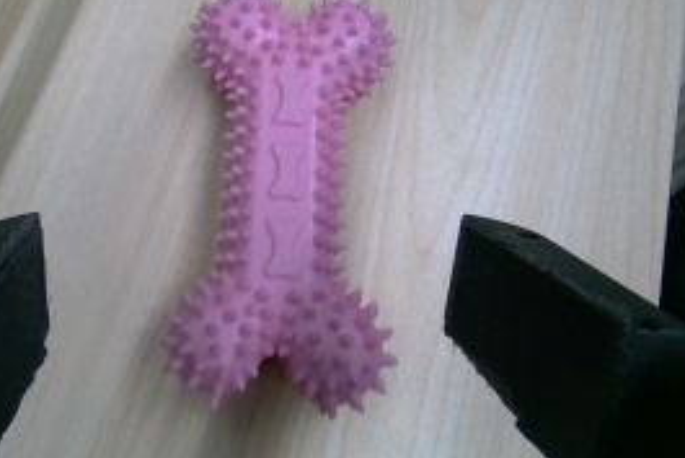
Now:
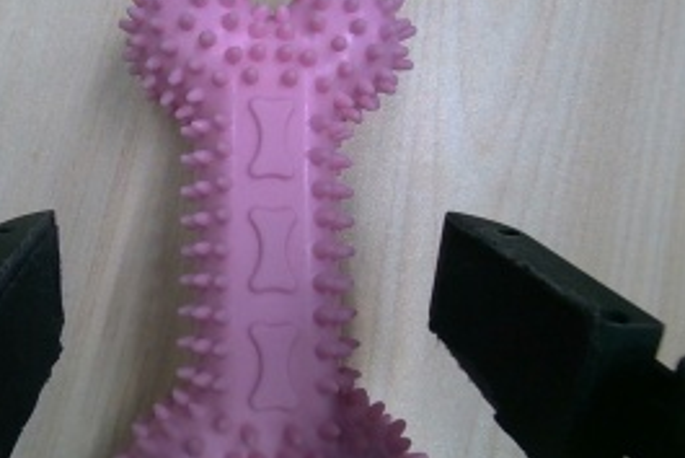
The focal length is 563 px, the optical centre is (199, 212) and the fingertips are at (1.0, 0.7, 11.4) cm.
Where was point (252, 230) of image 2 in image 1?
[273, 158]
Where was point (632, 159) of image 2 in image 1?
[567, 153]
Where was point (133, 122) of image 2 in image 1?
[191, 101]
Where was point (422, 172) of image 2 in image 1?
[404, 152]
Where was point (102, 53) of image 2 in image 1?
[172, 53]
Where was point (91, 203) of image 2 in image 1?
[157, 154]
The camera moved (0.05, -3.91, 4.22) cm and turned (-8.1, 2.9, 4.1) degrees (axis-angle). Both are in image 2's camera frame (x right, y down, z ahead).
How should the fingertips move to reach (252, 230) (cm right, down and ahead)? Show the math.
In image 1: (273, 158)
Lens distortion: small
With the camera's turn undone = (273, 158) rotated by (8.1, -2.9, -4.1) degrees = (239, 72)
Shift in y = 72 - 230 = -158 px
Pixels from centre = 72 - 212 = -140 px
Depth = (focal length * move down - pixels from centre * move ahead) / shift = (563 * (-3.91) - (-140) * 4.22) / (-158) = (-2201.33 - (-590.8)) / (-158) = -1610.53 / (-158) = 10.2 cm
Right of the camera = (x - centre x) * depth / focal length = (252 - 199) * 10.2 / 563 = 1.0 cm
Down from the camera = (y - centre y) * depth / focal length = (230 - 212) * 10.2 / 563 = 0.3 cm
From the fingertips = (right, down, depth) - fingertips = (1.0, 0.3, 10.2) - (1.0, 0.7, 11.4) = (0.0, -0.4, -1.2) cm
Is that point where the fingertips would close? yes
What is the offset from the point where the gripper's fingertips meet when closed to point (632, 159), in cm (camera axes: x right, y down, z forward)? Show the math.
In image 1: (567, 153)
Lens distortion: small
With the camera's turn undone = (567, 153) rotated by (8.1, -2.9, -4.1) degrees = (529, 49)
Shift in y = 49 - 159 = -110 px
Pixels from centre = 49 - 212 = -163 px
Depth = (focal length * move down - pixels from centre * move ahead) / shift = (563 * (-3.91) - (-163) * 4.22) / (-110) = (-2201.33 - (-687.86)) / (-110) = -1513.47 / (-110) = 13.8 cm
Right of the camera ≈ 10.8 cm
Down from the camera ≈ -1.3 cm
From the fingertips = (right, down, depth) - fingertips = (10.8, -1.3, 13.8) - (1.0, 0.7, 11.4) = (9.8, -2.0, 2.4) cm
Is that point where the fingertips would close? no
